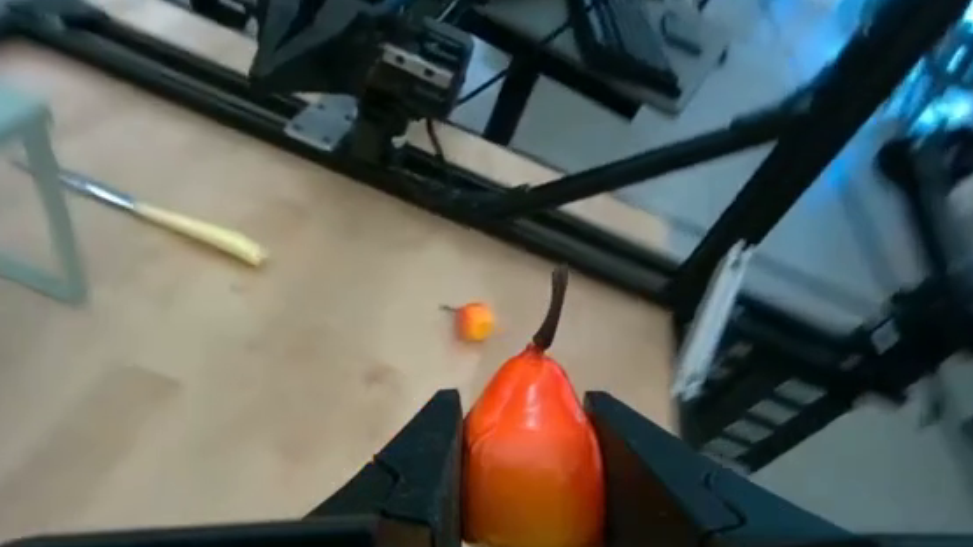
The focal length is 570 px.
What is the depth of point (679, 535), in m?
0.06
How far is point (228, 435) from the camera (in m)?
0.37
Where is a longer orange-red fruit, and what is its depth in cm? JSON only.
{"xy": [533, 491], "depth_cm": 8.7}
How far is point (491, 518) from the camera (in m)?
0.09
